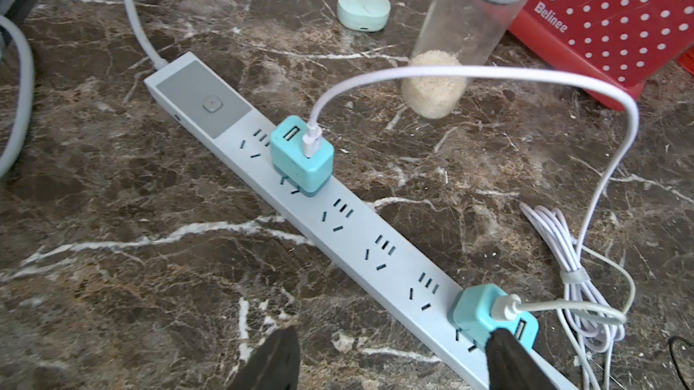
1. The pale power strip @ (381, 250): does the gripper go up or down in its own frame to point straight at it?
down
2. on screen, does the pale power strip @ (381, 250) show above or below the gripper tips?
above
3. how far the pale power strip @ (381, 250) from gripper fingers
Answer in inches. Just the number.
5.8
